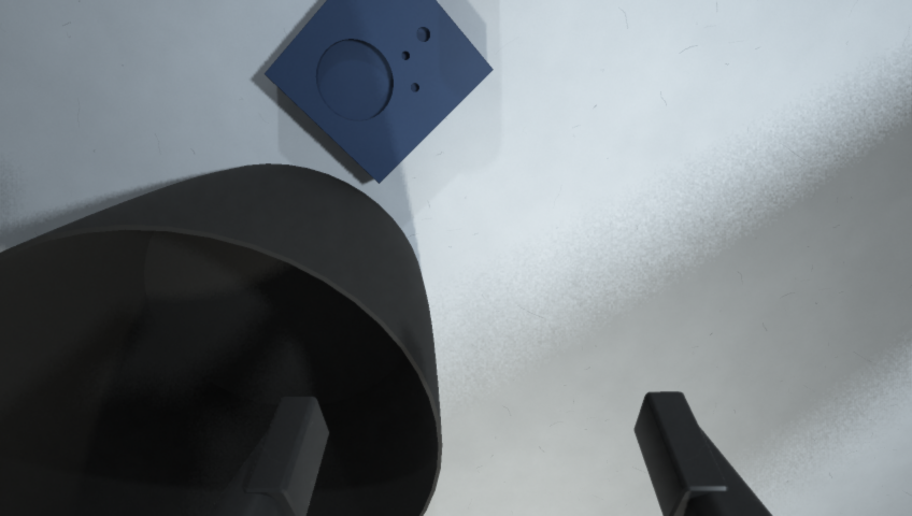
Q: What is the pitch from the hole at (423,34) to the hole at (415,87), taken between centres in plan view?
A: 2.9cm
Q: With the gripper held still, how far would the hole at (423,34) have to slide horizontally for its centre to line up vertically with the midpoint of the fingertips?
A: 9.5cm
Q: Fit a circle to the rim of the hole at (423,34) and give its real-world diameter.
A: 0.8cm
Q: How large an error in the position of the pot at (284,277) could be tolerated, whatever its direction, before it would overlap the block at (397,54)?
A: 1.5cm
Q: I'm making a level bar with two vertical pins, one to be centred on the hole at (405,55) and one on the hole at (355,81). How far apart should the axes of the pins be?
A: 3.3cm
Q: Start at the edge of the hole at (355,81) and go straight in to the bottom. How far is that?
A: 0.5cm
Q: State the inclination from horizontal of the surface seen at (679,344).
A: 0 deg
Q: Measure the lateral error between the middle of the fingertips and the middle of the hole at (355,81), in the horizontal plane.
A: 8.6cm
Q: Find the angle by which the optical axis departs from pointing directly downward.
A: 23 deg
